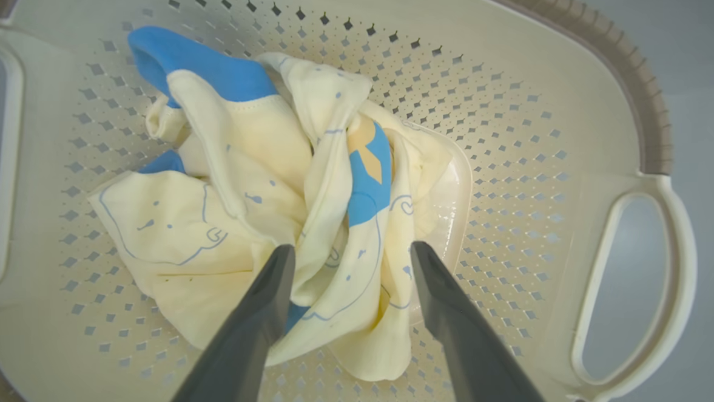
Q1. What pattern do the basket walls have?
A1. Rows of small diamond-shaped holes

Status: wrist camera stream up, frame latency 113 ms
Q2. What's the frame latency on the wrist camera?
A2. The wrist camera frame latency is 113 ms.

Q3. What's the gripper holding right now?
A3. Nothing visible between the fingers

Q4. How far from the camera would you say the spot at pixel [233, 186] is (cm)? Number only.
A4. 12.2

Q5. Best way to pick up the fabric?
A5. Pinch a raised fold, lift slowly

